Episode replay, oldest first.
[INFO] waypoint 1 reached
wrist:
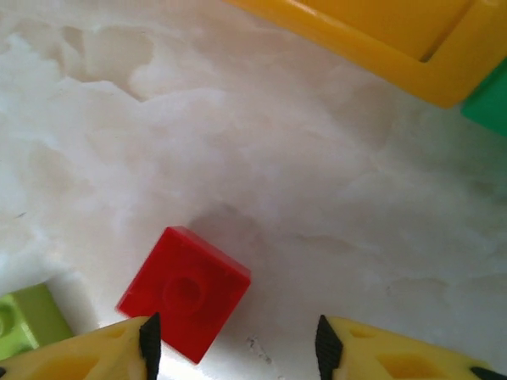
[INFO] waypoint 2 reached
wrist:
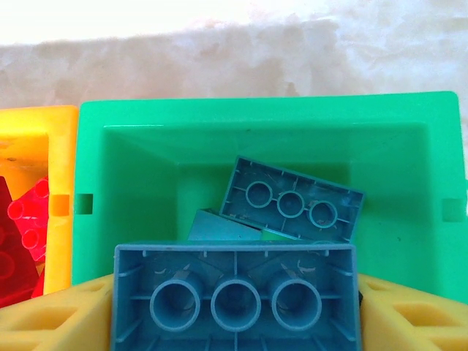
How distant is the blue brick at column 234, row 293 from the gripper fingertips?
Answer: 1.5 cm.
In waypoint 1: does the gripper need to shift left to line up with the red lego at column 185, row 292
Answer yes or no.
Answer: Yes.
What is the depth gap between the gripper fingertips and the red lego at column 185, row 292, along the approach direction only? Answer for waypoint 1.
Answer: 1.6 cm.
